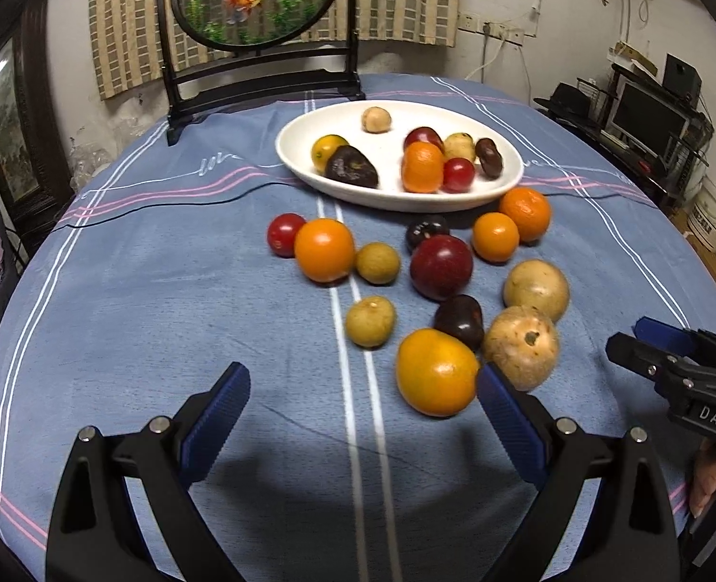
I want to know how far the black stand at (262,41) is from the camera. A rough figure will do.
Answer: As far as I can tell, the black stand at (262,41) is 0.35 m from the camera.
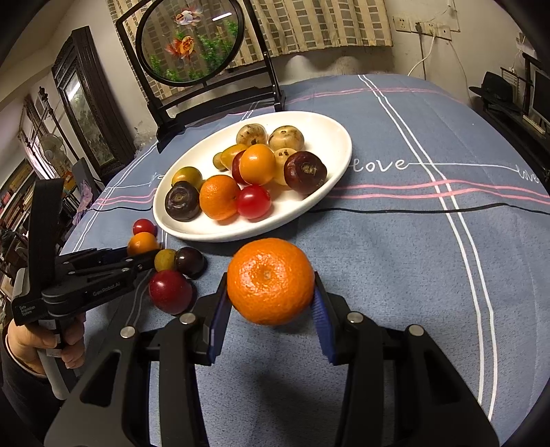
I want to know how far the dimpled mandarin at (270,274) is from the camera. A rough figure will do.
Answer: As far as I can tell, the dimpled mandarin at (270,274) is 0.10 m from the camera.
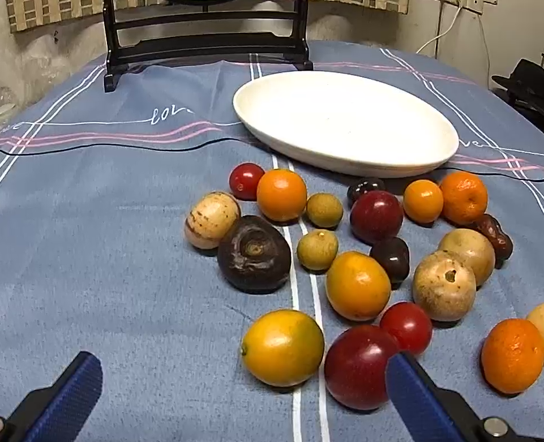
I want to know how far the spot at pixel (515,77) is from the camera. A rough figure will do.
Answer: As far as I can tell, the spot at pixel (515,77) is 1.06 m from the camera.
